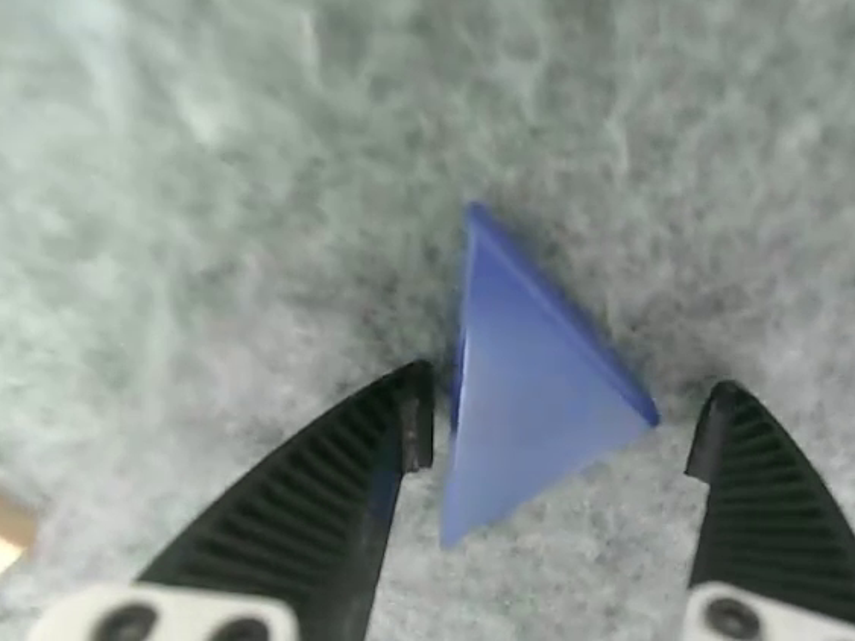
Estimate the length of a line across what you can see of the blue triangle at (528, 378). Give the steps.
Actual span: about 3.2 cm
Opposite edges: (452, 373), (642, 386)
Apparent span = sqrt((642 - 452)^2 + (386 - 373)^2) = 190 px
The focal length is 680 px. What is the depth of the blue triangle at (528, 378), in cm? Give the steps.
Distance = focal length * actual span / apparent span = 680 * 3.2 / 190 = 11.5 cm
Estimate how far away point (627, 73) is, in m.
0.093
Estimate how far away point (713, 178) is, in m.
0.101
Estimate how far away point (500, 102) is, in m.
0.096
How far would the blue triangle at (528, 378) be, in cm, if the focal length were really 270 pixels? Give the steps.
Distance = focal length * actual span / apparent span = 270 * 3.2 / 190 = 4.5 cm
